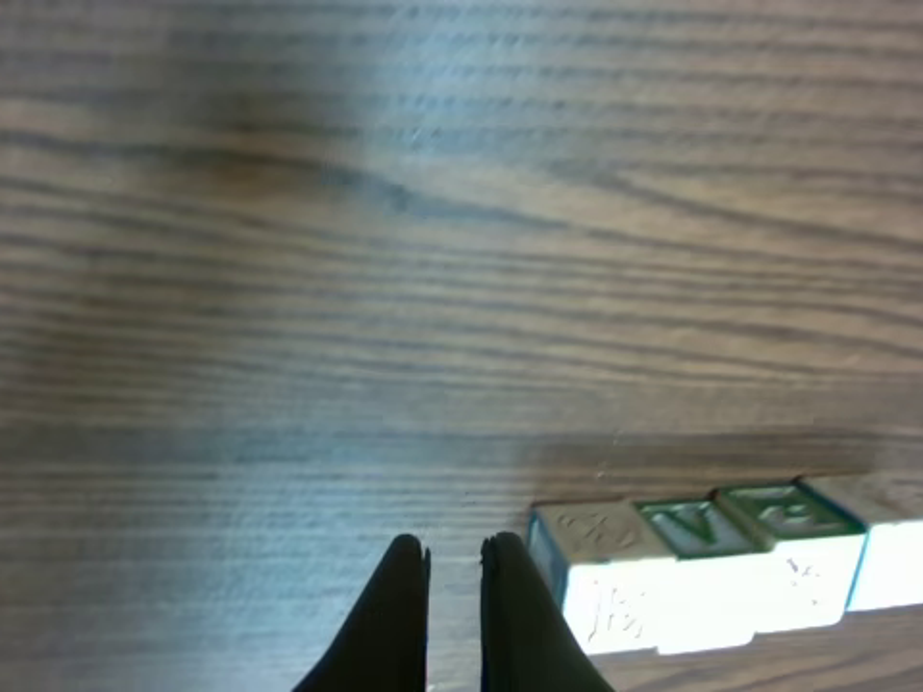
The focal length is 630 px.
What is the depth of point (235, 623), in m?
0.175
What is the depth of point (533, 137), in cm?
15.2
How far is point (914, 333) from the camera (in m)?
0.193
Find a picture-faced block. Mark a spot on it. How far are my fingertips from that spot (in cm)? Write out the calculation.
Where the fingertips would meet: at (440, 568), depth ≈ 9.5 cm
Picture-faced block: at (604, 560), depth ≈ 15.8 cm
Ahead = object depth - fingertip depth = 15.8 - 9.5 = 6.3 cm
Right of the fingertips ≈ 4.1 cm
Down from the fingertips ≈ 2.0 cm
Distance = sqrt(ahead^2 + right^2 + down^2) = sqrt(6.3^2 + 4.1^2 + 2.0^2) = 7.8 cm
